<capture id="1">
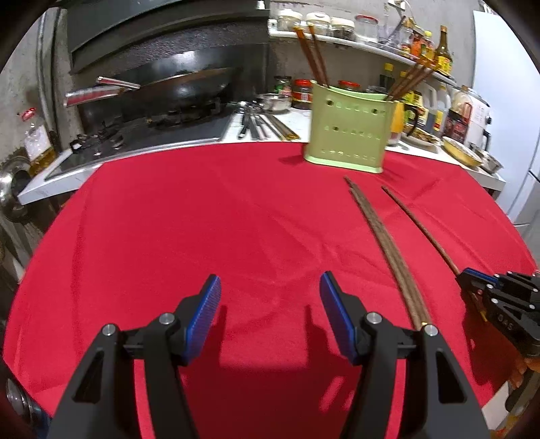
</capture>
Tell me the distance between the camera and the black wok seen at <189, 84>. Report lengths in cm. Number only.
38.0

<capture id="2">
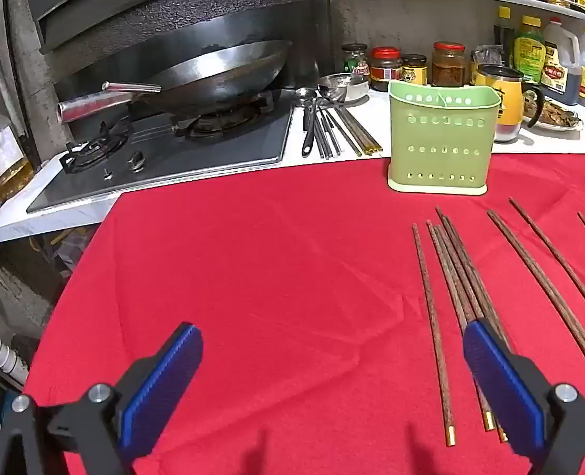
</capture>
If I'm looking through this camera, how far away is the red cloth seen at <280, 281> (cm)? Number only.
33.7

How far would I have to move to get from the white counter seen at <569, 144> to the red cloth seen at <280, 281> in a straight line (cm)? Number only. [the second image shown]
62.0

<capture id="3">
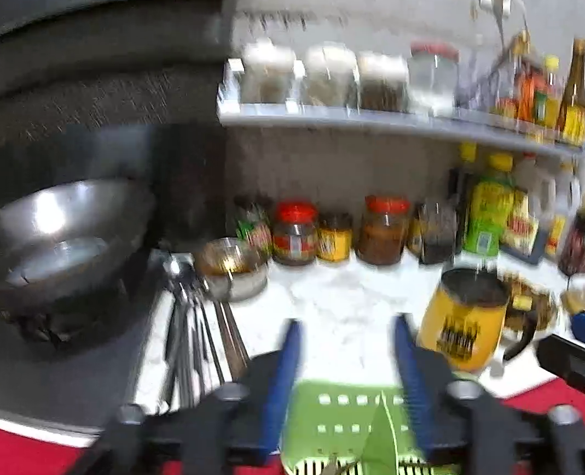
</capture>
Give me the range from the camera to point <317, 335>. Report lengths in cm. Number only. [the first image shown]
14.1

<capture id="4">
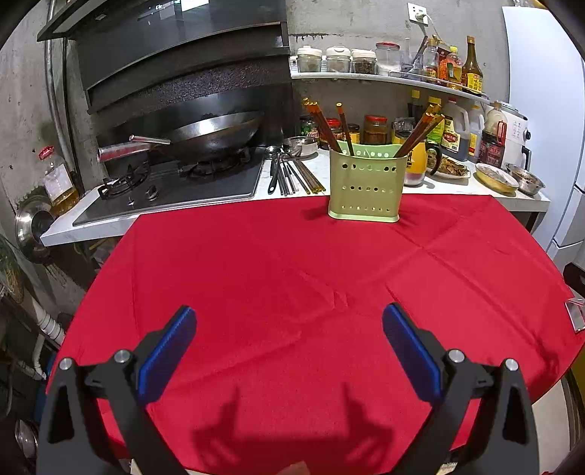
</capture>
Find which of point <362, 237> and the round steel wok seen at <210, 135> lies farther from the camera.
round steel wok seen at <210, 135>

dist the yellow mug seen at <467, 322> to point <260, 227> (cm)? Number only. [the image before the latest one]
38.1

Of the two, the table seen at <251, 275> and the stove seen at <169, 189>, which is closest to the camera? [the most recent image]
table

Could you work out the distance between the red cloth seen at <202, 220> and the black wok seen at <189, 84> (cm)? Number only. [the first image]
37.8

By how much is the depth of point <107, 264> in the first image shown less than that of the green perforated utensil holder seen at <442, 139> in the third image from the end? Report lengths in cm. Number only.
16.9

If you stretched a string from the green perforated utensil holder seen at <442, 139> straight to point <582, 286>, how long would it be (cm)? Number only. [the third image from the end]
24.1

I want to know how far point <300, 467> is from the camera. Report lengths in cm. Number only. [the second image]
19.6

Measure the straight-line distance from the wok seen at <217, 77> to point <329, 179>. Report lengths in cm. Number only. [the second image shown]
27.1

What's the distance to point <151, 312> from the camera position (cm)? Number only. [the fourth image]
28.2

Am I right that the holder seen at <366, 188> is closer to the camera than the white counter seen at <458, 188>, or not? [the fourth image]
Yes

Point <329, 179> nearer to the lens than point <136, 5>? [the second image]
Yes

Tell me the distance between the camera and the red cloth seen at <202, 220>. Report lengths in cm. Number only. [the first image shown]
23.0

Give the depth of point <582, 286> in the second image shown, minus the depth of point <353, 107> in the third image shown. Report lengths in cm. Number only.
-25.9

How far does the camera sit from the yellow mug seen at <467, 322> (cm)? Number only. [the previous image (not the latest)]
31.3

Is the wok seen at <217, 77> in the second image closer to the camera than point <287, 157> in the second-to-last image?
Yes

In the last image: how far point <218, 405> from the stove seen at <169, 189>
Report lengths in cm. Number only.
60.6

